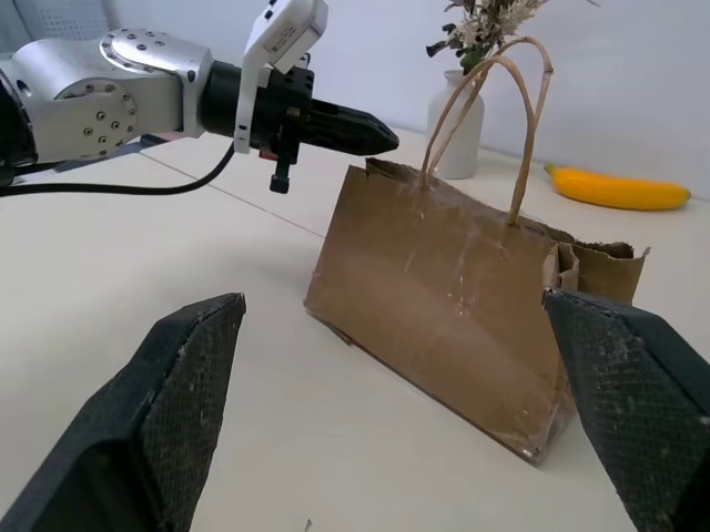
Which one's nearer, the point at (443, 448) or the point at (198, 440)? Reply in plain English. The nearer to the camera, of the point at (443, 448) and the point at (198, 440), is the point at (198, 440).
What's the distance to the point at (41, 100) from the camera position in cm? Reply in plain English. The point at (41, 100) appears at a camera distance of 23.9 centimetres.
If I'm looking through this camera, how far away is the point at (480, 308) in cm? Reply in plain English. Measured from the camera, the point at (480, 308) is 26.9 centimetres away.
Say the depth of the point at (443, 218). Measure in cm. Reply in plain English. The distance from the camera to the point at (443, 218) is 28.7 centimetres.
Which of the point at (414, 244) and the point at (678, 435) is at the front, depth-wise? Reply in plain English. Depth-wise, of the point at (414, 244) and the point at (678, 435), the nearer is the point at (678, 435).
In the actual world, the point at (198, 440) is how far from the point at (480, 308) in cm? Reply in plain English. The real-world distance between the point at (198, 440) and the point at (480, 308) is approximately 22.2 centimetres.
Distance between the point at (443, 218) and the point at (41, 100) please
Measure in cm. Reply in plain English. The straight-line distance between the point at (443, 218) and the point at (41, 100) is 24.5 centimetres.
